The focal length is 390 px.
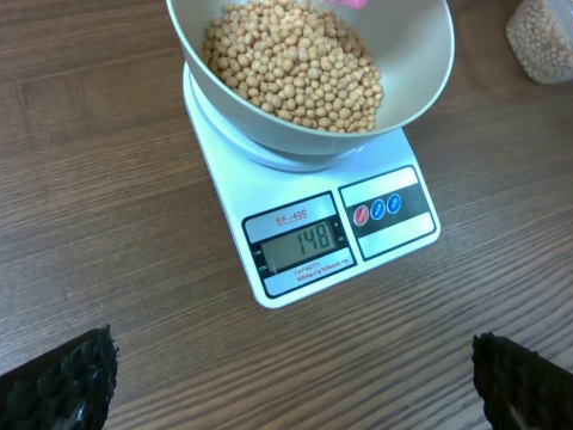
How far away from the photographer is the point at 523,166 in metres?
0.35

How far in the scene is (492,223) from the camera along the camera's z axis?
1.054 feet

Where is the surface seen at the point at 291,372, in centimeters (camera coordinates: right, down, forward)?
(0.4, 10.4, 25.5)

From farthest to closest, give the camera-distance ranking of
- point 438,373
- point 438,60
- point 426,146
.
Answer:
1. point 426,146
2. point 438,373
3. point 438,60

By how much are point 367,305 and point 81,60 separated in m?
0.27

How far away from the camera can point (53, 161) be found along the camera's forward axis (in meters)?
0.26

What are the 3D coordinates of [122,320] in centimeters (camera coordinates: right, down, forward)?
(-10.1, 6.5, 24.3)

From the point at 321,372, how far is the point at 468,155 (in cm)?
22.3

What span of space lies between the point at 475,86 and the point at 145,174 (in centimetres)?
30.6

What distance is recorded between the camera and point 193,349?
0.25 meters

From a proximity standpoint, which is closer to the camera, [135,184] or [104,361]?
[104,361]

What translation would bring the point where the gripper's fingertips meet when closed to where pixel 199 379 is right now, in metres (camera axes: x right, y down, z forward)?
(-0.057, 0.068, 0.148)

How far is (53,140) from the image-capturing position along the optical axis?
26.4cm

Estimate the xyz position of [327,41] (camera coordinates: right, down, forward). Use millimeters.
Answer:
(29, -120, 265)

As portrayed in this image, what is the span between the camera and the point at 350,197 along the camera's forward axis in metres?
0.28

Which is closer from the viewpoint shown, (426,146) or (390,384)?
(390,384)

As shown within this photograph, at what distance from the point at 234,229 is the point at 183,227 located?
0.04 m

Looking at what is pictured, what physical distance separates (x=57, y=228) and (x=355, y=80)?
0.709 feet

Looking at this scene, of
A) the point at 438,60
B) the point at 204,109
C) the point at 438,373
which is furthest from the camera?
the point at 438,373

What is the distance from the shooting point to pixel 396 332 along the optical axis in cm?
27.8

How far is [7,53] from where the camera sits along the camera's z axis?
10.78 inches

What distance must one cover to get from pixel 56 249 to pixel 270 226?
134 mm

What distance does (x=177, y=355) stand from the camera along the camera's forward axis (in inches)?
9.61

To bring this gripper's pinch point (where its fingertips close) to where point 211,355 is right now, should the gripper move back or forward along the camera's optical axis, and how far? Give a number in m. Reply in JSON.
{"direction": "forward", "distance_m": 0.153}

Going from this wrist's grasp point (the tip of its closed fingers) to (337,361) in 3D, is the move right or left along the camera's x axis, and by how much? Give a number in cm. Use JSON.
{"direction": "right", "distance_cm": 3.2}

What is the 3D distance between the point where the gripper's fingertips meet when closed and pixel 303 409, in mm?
181
